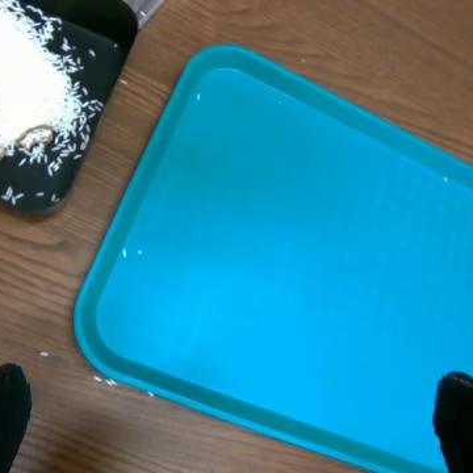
[request] Along the direction of approach, how far does the tray @ [321, 267] lie ahead of the tips? Roughly is fine.
[reply] 26 cm
[request] Which side would I find the tray @ [321, 267] on relative to my fingers, left or right?
[reply] Right
